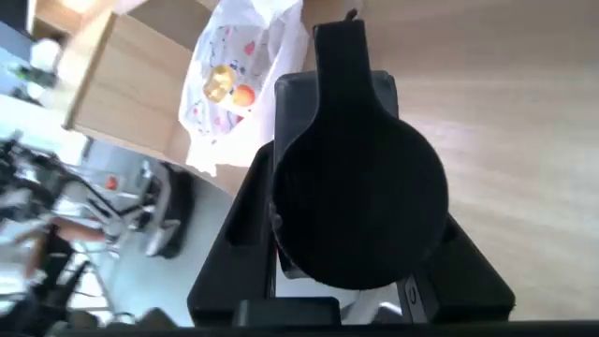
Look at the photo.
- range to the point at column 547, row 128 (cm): 30.7
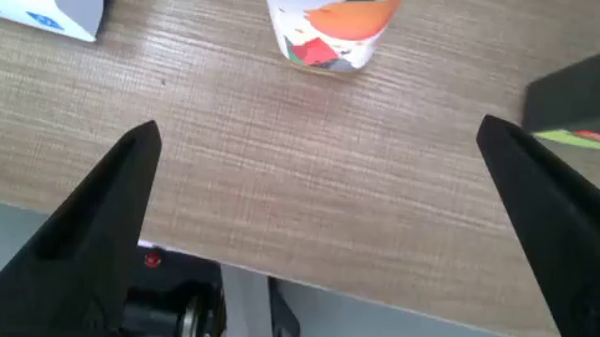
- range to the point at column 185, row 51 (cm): 27.0
